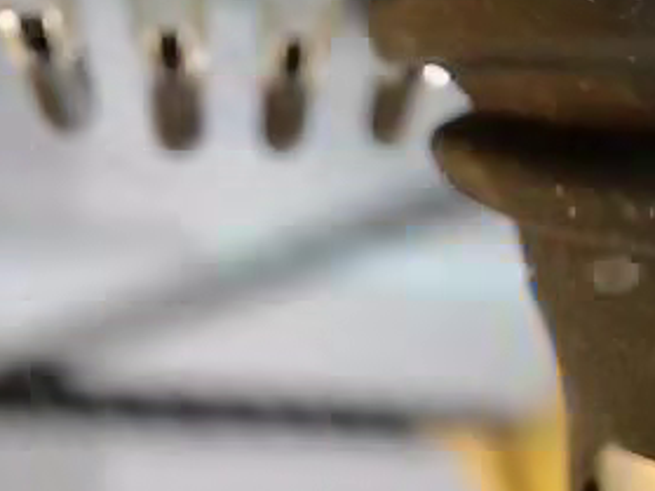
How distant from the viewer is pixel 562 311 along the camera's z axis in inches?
3.42

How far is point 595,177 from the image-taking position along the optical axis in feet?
0.232

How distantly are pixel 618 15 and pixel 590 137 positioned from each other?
1.3 cm

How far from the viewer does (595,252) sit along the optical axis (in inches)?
3.09

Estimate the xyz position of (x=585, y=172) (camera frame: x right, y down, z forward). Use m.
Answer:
(0.023, -0.007, 0.071)

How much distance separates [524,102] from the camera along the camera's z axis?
74mm

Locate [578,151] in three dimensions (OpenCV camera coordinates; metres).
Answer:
(0.023, -0.009, 0.072)

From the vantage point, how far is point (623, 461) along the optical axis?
0.087 meters

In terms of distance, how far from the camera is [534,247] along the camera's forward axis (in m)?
0.089

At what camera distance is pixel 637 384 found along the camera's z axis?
0.083 metres

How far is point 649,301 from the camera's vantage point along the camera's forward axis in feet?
0.260

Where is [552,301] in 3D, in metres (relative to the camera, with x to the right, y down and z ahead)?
(0.026, 0.007, 0.090)

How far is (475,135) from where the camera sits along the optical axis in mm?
76
